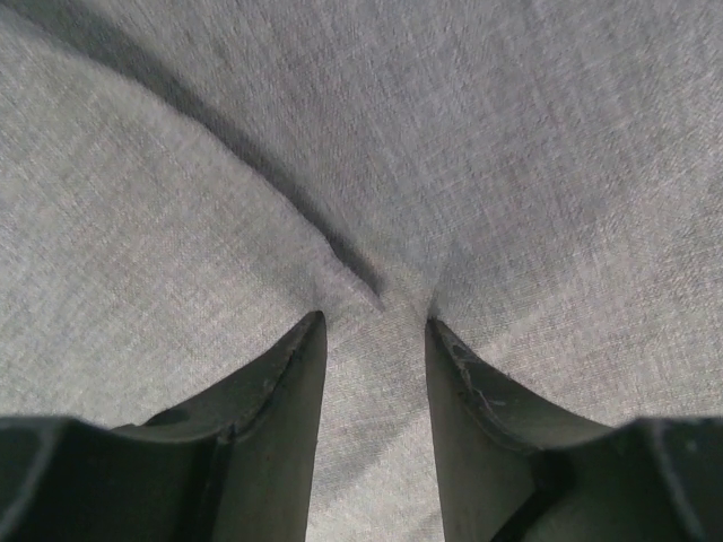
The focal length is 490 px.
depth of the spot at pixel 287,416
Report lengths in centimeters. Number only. 9.3
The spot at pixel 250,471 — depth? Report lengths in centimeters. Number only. 6.6
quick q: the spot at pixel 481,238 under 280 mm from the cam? Yes.
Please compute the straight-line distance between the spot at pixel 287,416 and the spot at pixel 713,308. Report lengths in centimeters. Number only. 12.1
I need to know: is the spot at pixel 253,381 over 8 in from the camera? No.
